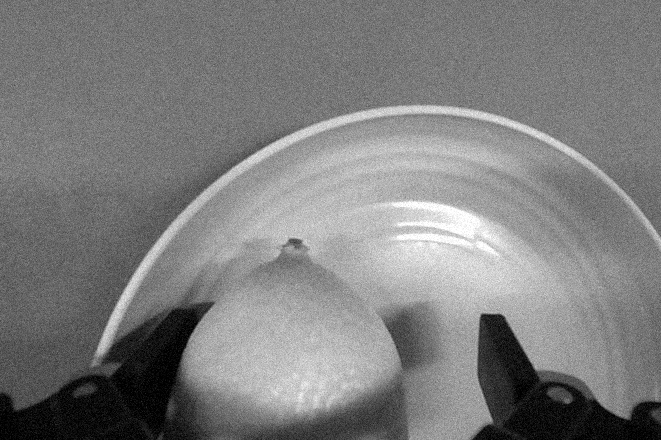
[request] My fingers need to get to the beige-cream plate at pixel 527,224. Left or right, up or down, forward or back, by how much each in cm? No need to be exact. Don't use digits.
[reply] Seven centimetres right; four centimetres up; one centimetre forward.
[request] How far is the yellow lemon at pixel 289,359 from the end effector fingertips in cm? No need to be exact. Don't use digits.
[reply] Six centimetres.
